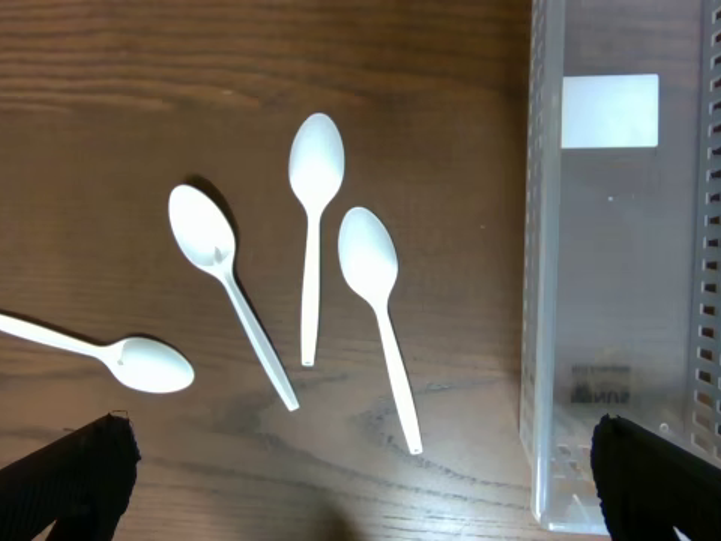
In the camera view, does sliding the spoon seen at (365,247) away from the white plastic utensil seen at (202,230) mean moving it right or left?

right

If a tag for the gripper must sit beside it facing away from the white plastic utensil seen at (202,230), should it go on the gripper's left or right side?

right

